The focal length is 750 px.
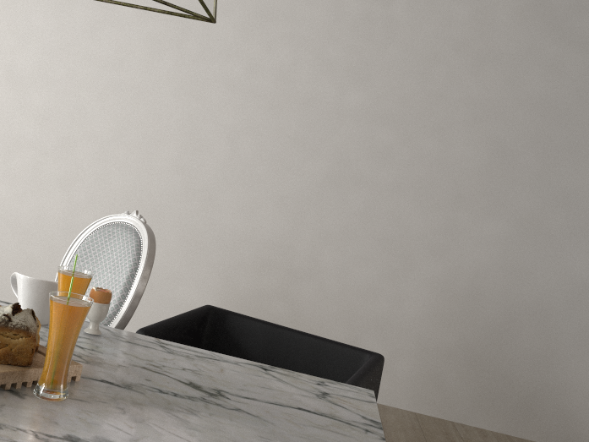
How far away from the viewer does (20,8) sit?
398cm

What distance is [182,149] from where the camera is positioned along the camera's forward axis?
13.0 ft

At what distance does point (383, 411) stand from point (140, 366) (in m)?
2.55

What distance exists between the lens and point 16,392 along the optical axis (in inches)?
46.3

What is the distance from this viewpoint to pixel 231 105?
13.0 feet

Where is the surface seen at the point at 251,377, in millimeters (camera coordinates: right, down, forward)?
(-92, 329, 1598)

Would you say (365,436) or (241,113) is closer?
(365,436)

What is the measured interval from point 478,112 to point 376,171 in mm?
600

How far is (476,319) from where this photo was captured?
3.93 metres

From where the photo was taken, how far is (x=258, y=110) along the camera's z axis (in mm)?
3944

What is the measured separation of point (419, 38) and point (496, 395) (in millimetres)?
1874

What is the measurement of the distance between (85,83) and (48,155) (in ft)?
1.46

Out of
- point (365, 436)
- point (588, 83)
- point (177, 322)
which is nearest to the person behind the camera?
point (365, 436)

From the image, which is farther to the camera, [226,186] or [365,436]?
[226,186]

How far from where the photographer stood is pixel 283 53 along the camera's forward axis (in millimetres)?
3928

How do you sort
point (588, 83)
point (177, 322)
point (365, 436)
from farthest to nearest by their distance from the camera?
point (588, 83), point (177, 322), point (365, 436)

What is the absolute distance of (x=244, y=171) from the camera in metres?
3.96

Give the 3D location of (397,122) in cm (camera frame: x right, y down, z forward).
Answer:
(53, -52, 391)

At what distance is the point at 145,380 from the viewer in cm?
140

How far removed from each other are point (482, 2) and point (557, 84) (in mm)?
568

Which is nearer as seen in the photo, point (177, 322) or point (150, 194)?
point (177, 322)

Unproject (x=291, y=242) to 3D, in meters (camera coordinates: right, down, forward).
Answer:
(-0.01, 0.11, 3.96)

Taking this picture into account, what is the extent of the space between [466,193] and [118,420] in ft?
9.90
